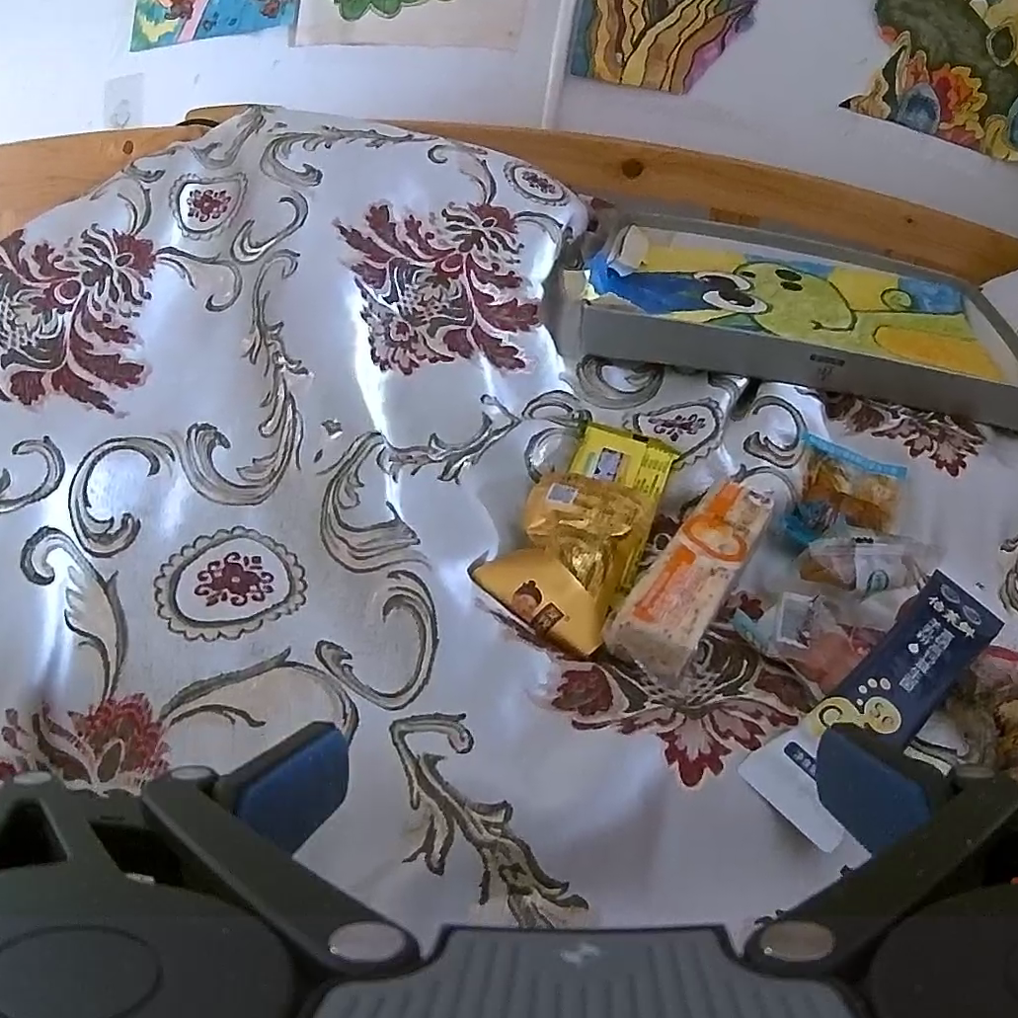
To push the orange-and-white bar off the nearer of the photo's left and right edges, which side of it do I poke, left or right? left
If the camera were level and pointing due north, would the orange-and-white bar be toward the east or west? east
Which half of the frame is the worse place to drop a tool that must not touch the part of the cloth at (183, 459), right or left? left
